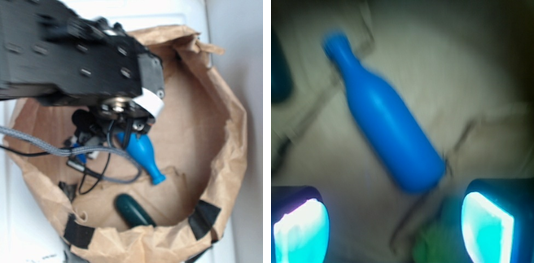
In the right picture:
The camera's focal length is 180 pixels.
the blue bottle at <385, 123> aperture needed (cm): 3.1
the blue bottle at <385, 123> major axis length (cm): 11.0
